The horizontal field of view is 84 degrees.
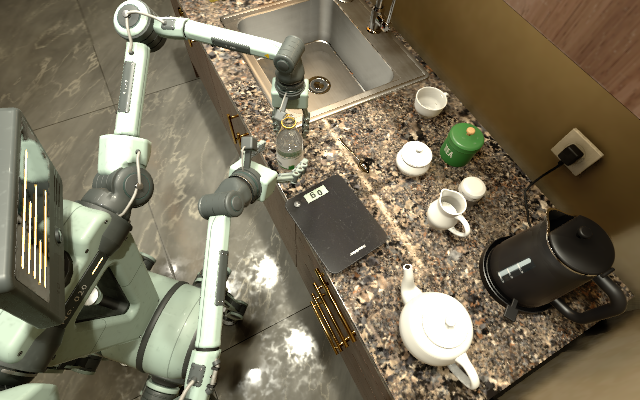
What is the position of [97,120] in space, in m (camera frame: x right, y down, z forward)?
(-1.313, -0.469, 2.088)

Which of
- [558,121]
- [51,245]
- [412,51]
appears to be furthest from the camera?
[412,51]

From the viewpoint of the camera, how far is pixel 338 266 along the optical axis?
31.65 inches

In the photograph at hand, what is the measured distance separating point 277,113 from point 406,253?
0.44 metres

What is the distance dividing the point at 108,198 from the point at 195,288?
0.46m

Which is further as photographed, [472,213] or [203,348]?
[472,213]

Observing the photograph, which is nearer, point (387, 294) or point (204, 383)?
point (204, 383)

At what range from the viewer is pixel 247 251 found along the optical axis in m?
1.77

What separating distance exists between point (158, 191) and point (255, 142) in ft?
4.75

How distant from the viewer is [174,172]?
6.415 feet

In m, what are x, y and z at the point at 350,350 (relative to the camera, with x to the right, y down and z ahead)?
(0.102, 0.502, 1.180)

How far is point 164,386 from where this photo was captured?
0.98 metres

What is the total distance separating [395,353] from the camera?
2.437 feet

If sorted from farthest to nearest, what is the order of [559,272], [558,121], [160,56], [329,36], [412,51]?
[160,56] > [329,36] > [412,51] > [558,121] > [559,272]

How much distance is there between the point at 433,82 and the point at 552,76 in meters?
0.37

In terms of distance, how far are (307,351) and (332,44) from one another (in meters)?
1.30

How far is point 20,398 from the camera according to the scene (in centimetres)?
53.1

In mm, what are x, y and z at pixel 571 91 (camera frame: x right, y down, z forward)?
(550, -237, 774)

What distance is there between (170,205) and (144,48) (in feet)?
4.04

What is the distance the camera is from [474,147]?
2.932ft

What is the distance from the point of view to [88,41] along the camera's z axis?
7.817 feet

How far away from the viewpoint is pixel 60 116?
82.16 inches

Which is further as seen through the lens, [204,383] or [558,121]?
[558,121]
